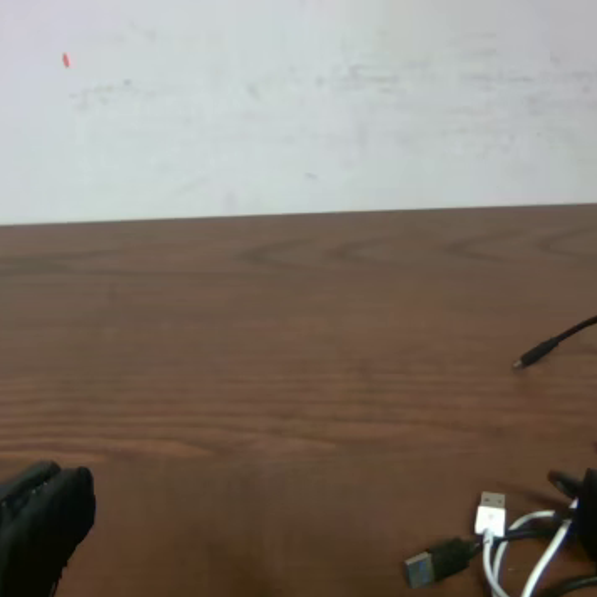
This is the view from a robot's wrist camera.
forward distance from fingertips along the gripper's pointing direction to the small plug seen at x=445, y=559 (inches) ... 3.9
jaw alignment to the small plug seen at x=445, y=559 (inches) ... 1.9 to the right, 5.6 down
